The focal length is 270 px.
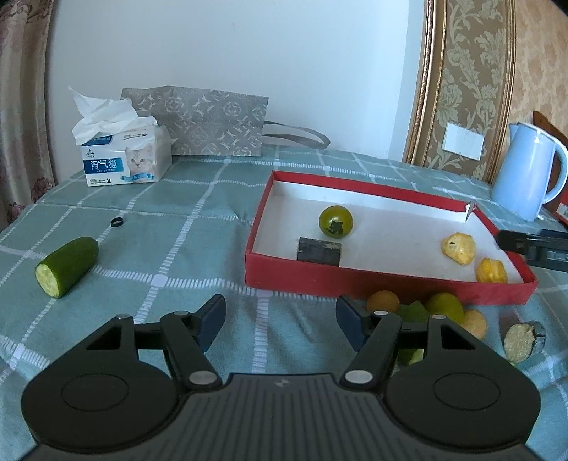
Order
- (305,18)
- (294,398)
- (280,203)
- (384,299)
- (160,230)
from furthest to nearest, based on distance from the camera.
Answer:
(305,18) → (280,203) → (160,230) → (384,299) → (294,398)

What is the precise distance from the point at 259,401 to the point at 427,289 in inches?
7.31

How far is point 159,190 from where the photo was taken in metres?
0.341

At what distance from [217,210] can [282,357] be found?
19.9cm

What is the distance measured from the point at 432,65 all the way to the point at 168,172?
73.8 cm

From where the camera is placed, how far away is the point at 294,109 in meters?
0.724

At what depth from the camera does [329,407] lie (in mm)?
49

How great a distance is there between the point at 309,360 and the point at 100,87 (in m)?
0.970

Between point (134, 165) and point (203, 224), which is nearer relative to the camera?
point (203, 224)

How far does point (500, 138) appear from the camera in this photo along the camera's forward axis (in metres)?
0.649

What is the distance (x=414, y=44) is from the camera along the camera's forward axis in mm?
562

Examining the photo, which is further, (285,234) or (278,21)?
(278,21)

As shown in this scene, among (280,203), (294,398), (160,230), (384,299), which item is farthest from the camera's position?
(280,203)

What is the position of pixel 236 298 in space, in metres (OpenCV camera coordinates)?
(-0.035, 0.047, 0.196)

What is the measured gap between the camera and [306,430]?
43mm

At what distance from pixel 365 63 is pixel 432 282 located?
73.4 cm

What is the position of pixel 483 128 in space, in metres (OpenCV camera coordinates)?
(0.674, -0.363, 0.647)

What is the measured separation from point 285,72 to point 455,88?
524mm

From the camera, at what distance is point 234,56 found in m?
0.632

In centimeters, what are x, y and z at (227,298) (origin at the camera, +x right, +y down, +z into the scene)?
(-4.1, 4.7, 19.3)

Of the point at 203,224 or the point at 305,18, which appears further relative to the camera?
the point at 305,18

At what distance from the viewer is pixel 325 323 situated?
0.608 ft

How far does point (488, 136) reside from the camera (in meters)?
0.659
